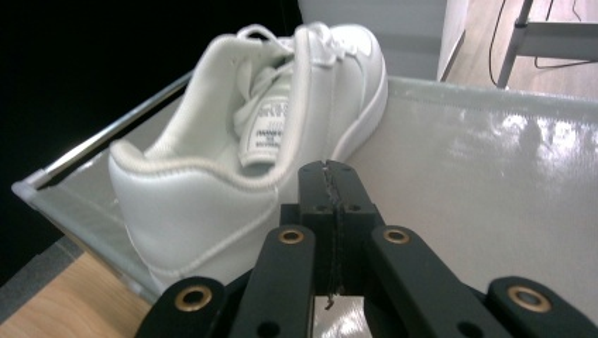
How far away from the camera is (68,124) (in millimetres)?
950

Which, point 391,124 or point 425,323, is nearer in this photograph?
point 425,323

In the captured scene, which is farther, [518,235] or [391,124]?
[391,124]

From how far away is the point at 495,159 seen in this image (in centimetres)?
20.9

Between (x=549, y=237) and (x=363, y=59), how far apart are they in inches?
6.20

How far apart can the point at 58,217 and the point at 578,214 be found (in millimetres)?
347

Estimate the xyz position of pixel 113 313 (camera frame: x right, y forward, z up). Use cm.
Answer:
(-22.8, 37.5, -17.9)

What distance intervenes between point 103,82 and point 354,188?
116.0 cm

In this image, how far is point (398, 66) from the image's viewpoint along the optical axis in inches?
62.74

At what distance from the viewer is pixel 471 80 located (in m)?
1.70

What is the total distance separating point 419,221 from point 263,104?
0.403 feet

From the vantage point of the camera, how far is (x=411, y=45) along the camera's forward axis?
1.49 meters

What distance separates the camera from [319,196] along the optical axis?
8.8 centimetres

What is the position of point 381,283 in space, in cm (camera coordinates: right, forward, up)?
(1.9, 6.9, -2.6)

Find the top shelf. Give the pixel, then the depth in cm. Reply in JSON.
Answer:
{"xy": [485, 161], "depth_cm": 21.0}

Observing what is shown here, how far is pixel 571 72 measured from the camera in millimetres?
1605

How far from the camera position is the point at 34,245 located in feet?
3.70

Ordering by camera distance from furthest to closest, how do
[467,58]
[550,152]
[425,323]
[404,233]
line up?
[467,58] > [550,152] > [404,233] > [425,323]
